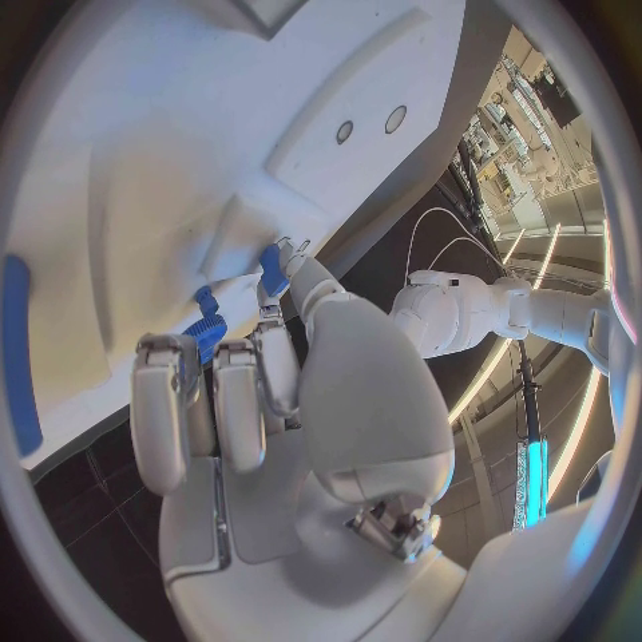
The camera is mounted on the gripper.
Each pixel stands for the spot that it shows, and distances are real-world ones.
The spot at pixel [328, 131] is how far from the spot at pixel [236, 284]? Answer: 0.120 m
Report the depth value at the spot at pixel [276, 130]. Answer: 0.063 m
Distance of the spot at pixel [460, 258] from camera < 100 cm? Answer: yes
